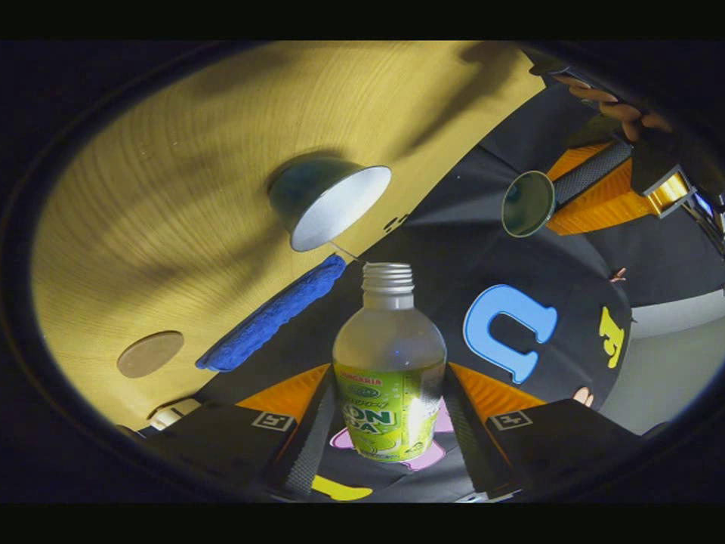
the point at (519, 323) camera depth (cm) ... 50.7
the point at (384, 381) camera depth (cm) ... 10.8
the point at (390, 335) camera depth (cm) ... 11.4
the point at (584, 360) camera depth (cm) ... 43.7
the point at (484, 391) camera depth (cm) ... 9.5
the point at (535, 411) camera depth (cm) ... 6.3
